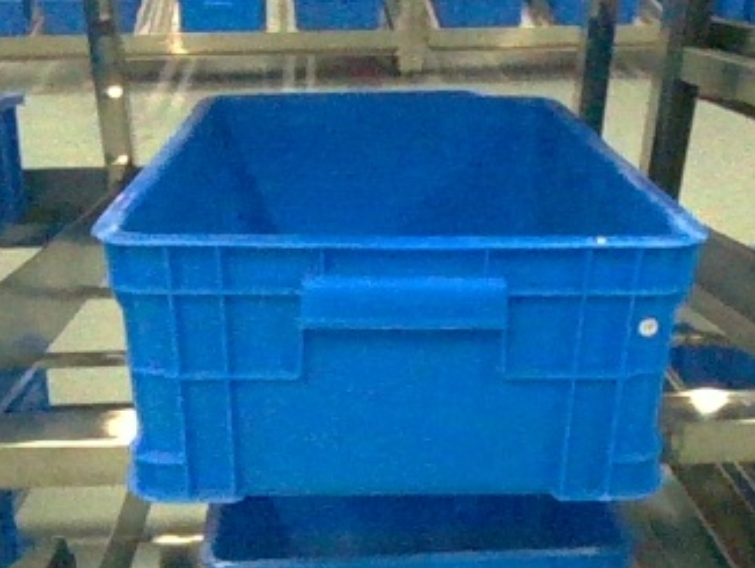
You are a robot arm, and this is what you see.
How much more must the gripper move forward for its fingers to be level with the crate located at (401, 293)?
0.341 metres
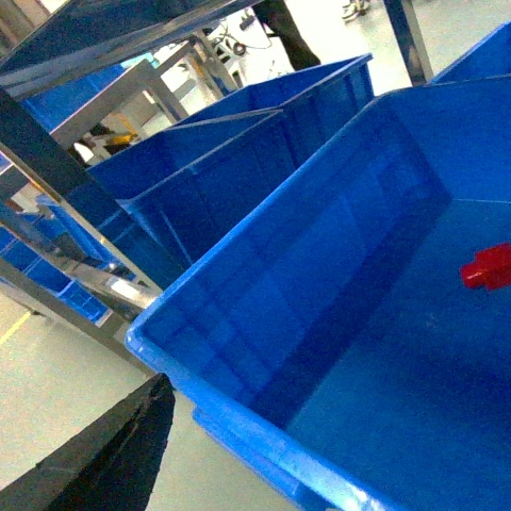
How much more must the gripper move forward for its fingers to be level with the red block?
0.298 metres
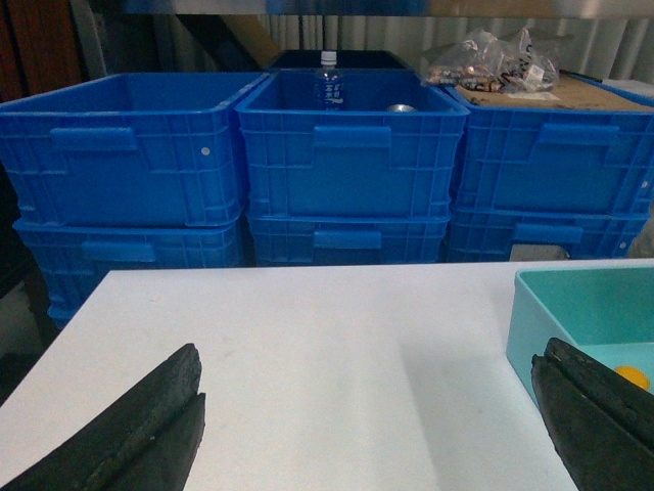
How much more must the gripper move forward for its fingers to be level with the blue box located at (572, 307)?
0.264 metres
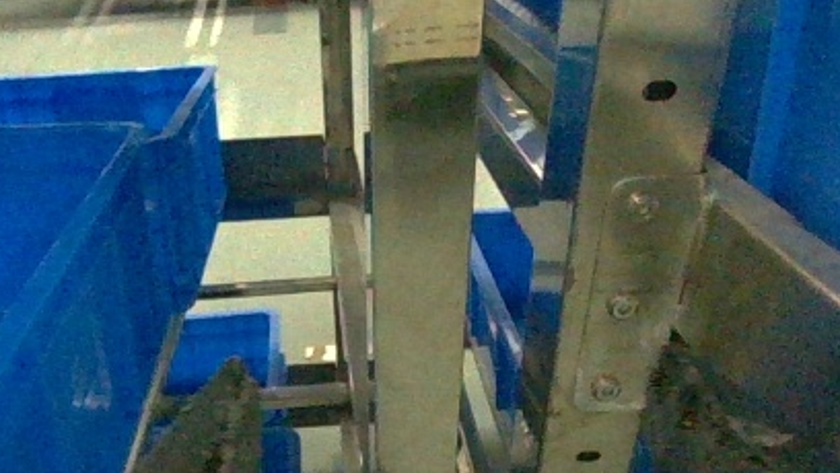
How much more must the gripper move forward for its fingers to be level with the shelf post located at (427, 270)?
0.198 metres
